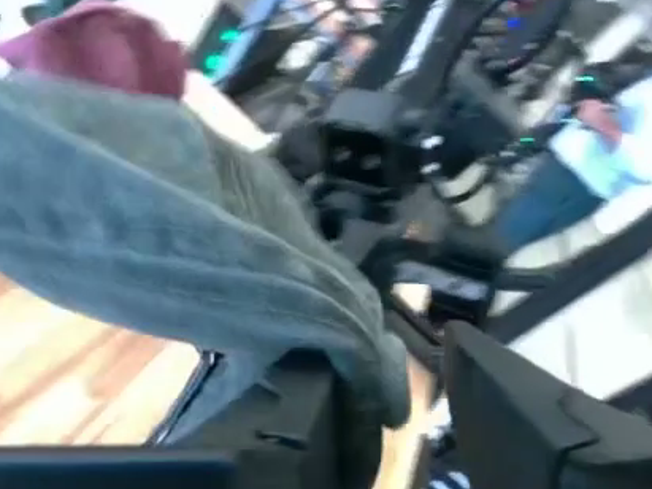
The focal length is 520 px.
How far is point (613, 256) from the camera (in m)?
0.610
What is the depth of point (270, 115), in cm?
243.0
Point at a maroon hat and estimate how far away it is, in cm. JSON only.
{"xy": [99, 45], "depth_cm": 48.4}
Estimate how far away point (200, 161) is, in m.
0.097
